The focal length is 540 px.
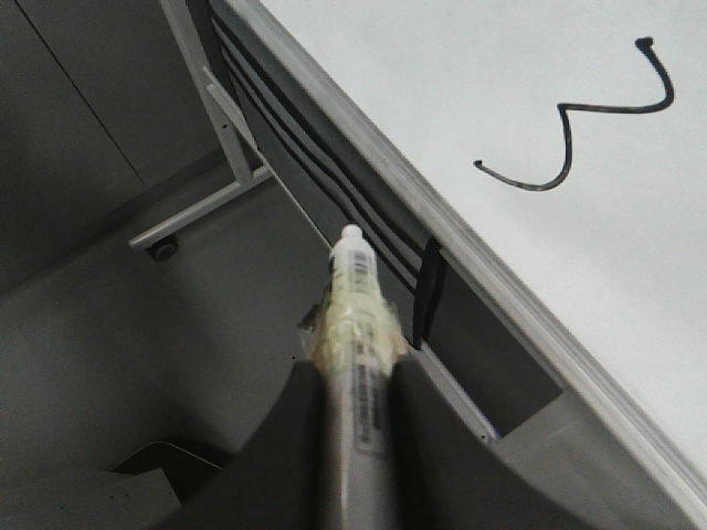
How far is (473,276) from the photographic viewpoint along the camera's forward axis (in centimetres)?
29.3

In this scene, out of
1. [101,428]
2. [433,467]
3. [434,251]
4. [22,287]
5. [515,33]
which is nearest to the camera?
[433,467]

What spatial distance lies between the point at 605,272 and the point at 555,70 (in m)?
0.10

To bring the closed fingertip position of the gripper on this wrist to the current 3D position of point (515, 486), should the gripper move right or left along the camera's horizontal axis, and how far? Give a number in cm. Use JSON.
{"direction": "right", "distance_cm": 1.9}

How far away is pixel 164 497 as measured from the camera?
0.81 m

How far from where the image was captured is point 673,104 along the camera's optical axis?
0.710 ft

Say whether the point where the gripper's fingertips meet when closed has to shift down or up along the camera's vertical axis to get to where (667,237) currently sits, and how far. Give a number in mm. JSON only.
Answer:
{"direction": "up", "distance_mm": 38}

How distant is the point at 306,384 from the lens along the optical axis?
0.330 feet

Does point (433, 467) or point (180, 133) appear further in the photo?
point (180, 133)

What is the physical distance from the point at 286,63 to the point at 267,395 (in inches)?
32.67

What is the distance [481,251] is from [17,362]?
116.7 centimetres

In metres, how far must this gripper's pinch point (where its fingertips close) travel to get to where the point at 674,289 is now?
0.17

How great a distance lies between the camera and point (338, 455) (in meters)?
0.09

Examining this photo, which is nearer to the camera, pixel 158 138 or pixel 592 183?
pixel 592 183

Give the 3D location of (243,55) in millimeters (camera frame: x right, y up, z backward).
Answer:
(-122, 210, -579)

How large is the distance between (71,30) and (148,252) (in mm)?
539

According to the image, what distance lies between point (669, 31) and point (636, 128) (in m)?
0.04

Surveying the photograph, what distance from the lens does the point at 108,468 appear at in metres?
1.03

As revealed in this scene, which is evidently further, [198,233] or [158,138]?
[198,233]

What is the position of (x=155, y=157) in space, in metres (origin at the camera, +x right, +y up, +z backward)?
(-0.419, 0.199, -1.124)

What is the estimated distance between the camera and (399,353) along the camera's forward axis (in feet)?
0.43

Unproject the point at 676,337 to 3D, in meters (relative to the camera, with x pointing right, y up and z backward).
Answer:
(0.135, -0.036, -0.231)

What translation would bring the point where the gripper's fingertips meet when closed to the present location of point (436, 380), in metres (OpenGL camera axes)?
(0.097, -0.125, -0.551)

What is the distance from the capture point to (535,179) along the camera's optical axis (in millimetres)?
264

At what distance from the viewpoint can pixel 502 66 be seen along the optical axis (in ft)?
0.87

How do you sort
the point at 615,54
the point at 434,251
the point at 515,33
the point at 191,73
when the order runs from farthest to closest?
the point at 191,73, the point at 434,251, the point at 515,33, the point at 615,54

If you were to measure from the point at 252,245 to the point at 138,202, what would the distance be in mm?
265
